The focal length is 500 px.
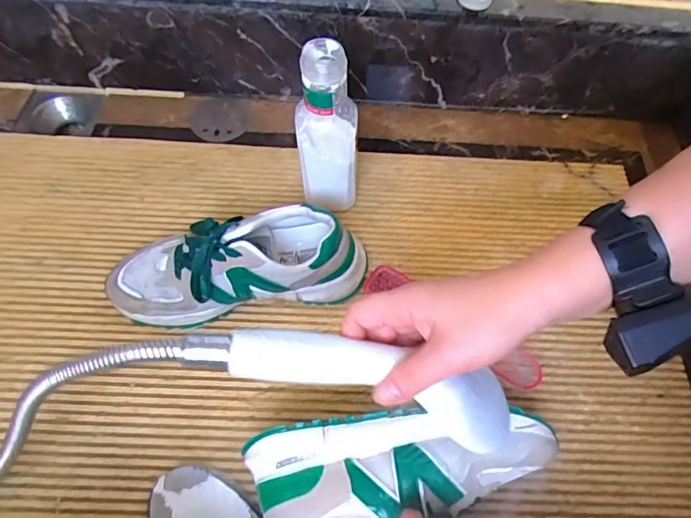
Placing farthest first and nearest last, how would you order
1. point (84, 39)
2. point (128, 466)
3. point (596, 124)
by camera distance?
point (596, 124), point (84, 39), point (128, 466)

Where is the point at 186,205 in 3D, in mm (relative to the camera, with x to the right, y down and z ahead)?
(-179, -62, 583)

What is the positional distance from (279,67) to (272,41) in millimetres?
40

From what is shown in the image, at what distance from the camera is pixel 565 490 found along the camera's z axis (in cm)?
43.8

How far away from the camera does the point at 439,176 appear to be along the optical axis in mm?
609

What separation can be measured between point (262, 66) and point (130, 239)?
0.267 metres

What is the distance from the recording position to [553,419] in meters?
0.469

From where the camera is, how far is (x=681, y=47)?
572 millimetres

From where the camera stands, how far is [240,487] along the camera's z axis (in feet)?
1.460

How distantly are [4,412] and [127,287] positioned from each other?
0.481 feet

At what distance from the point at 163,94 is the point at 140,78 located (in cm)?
3.3

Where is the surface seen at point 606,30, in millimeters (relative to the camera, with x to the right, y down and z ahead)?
(310, -272, 561)

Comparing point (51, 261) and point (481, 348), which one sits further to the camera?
point (51, 261)

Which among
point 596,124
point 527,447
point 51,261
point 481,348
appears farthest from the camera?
point 596,124

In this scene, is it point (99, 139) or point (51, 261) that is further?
point (99, 139)

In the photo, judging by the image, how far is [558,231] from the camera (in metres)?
0.571

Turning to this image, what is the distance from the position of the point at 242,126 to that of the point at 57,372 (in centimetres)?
42.1

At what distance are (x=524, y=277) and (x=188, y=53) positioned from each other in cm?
50.9

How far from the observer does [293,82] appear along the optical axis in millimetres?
661

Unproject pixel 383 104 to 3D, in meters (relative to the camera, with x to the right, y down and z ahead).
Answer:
(0.053, -0.214, 0.680)

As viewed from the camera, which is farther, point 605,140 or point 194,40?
point 605,140

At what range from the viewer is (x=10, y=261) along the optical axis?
545 mm

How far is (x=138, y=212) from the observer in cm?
58.0
